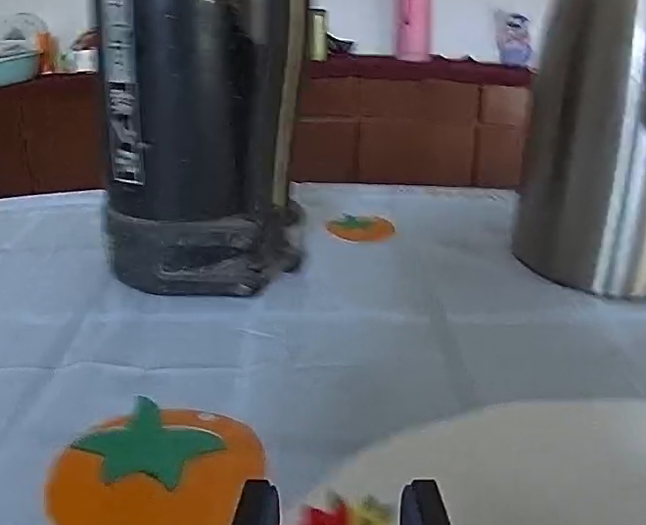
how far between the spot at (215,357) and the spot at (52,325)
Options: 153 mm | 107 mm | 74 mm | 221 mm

107 mm

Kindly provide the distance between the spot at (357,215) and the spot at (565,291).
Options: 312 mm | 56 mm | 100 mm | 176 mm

176 mm

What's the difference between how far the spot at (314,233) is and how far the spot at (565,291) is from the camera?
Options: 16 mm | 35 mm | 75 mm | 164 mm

75 mm

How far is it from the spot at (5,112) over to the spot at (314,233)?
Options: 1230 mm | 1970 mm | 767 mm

1970 mm

